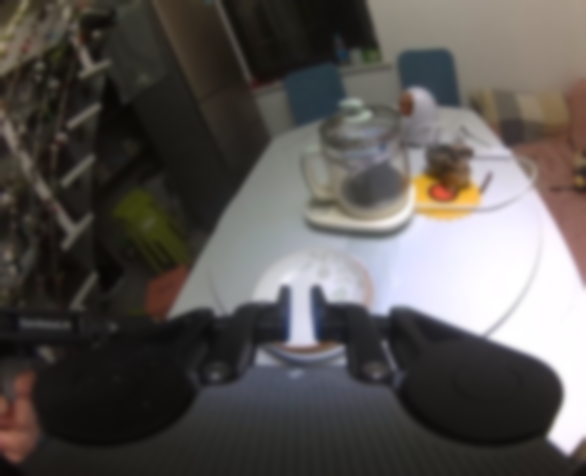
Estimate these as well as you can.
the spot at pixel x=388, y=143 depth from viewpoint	39.8 centimetres
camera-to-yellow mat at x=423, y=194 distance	54.2 centimetres
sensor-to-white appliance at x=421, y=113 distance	61.6 centimetres
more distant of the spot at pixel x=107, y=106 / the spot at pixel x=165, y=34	The spot at pixel x=107, y=106
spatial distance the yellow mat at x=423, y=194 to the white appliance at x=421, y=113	24.3 centimetres
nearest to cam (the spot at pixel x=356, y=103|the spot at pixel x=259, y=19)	The spot at pixel x=356, y=103
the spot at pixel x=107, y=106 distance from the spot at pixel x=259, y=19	137.6 centimetres
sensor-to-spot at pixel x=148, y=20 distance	95.6 centimetres
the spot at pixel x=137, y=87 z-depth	130.0 centimetres
